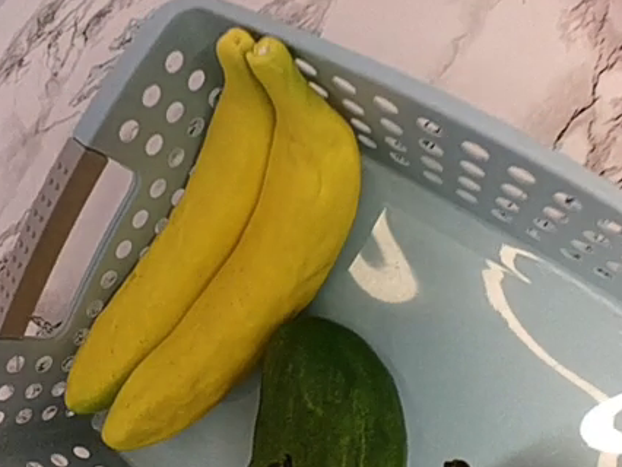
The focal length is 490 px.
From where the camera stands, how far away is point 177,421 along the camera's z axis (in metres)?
0.177

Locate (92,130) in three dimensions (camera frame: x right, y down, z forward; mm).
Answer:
(-75, -35, 156)

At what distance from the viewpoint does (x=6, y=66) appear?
11.98 inches

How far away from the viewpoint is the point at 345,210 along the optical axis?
176 millimetres

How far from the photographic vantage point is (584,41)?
193mm

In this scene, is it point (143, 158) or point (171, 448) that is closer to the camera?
point (143, 158)

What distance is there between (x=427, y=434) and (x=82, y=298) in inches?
5.98

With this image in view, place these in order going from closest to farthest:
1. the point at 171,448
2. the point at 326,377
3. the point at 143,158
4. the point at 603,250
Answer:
1. the point at 603,250
2. the point at 326,377
3. the point at 143,158
4. the point at 171,448

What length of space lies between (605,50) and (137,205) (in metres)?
0.218

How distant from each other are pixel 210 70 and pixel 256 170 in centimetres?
4.2

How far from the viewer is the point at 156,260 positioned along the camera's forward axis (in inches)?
7.52

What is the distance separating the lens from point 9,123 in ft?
0.956

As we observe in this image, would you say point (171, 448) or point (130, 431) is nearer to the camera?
point (130, 431)

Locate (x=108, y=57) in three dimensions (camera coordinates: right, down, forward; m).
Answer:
(-0.125, -0.105, 0.271)

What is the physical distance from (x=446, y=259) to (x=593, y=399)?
0.086m

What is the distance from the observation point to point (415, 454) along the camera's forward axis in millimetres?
185

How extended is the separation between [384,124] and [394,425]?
10.2 cm

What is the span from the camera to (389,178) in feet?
0.675

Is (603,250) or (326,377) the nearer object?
(603,250)

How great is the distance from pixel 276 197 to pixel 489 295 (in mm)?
92

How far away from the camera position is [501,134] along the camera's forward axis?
0.384 feet

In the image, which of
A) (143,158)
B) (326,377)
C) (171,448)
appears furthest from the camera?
(171,448)

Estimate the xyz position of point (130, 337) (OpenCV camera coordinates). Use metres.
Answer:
(-0.073, 0.041, 0.186)
